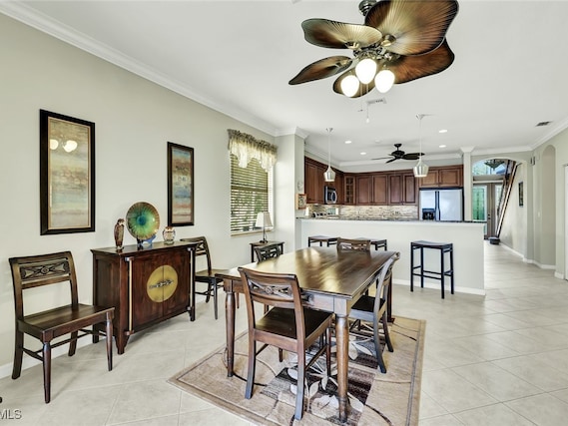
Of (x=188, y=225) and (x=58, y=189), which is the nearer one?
(x=58, y=189)

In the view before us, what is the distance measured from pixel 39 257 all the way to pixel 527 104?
5.81m

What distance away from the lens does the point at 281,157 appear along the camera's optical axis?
18.2 feet

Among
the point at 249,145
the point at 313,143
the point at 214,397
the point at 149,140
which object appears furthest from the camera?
the point at 313,143

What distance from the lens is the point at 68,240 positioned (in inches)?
97.7

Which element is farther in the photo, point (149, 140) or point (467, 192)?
point (467, 192)

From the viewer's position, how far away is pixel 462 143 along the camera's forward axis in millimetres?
6610

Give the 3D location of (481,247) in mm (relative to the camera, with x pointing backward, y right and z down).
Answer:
(-4537, 2853, 507)

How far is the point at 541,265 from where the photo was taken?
645 centimetres

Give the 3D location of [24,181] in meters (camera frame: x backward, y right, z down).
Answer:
(-2.19, -1.94, -0.24)

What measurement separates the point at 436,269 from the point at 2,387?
5.19m

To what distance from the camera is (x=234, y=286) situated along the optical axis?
2.15 m

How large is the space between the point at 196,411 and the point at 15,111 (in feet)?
8.04

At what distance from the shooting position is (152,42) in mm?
2619

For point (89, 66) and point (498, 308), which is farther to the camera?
point (498, 308)

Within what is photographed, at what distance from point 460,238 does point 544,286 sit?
5.34ft

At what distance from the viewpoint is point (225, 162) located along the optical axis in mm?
4362

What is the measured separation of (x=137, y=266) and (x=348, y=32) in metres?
2.37

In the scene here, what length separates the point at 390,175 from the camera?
8.54 metres

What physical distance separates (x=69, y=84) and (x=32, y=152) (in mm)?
678

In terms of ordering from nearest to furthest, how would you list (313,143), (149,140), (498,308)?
(149,140) < (498,308) < (313,143)

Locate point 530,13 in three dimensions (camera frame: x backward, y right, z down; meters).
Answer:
(-2.30, 1.79, -1.45)

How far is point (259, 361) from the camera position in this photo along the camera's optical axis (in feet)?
7.94
